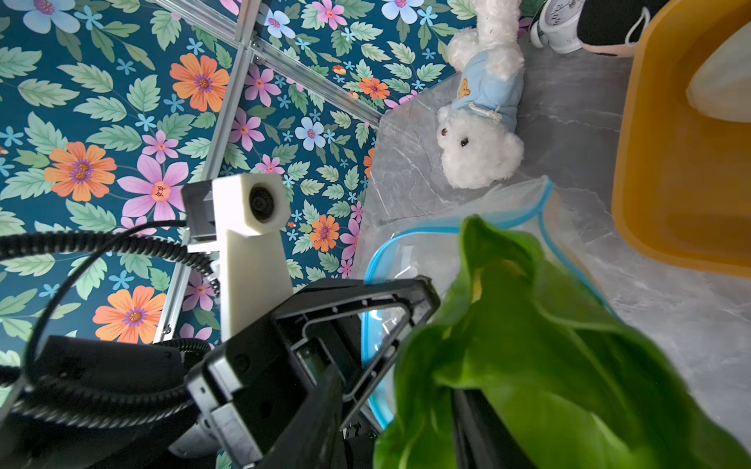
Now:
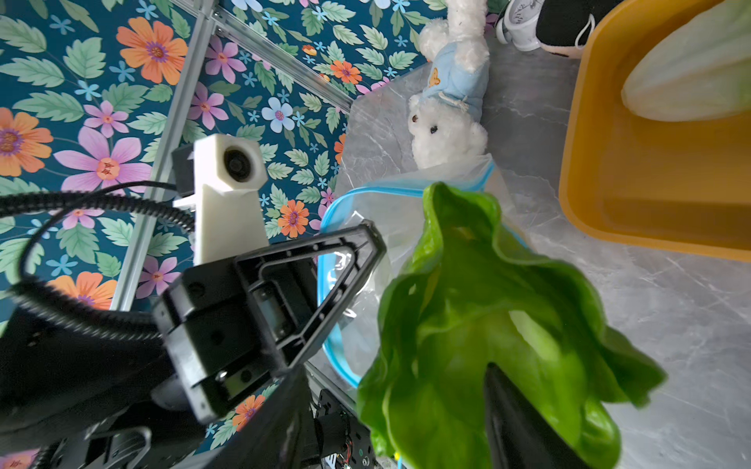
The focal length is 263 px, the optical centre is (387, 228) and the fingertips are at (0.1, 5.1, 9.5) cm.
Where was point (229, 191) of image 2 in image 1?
[254, 235]
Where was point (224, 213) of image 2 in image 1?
[250, 259]
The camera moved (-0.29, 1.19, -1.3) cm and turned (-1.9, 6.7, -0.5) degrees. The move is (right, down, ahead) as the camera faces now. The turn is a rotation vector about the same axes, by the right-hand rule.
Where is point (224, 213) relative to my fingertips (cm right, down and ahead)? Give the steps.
Match in image 1: (250, 259)
Lens distortion: small, but non-square pixels can throw off triangulation
Depth ≈ 16.0 cm
Right of the camera = (x - centre x) · depth / focal length = (224 - 387) · 16.0 / 263 = -9.9 cm
Down from the camera = (y - centre y) · depth / focal length = (213 - 228) · 16.0 / 263 = -0.9 cm
From the fingertips = (right, down, depth) - fingertips = (-9.9, -0.9, 16.0) - (0.1, 5.1, 9.5) = (-10.0, -6.0, 6.5) cm
Between the fingers? no
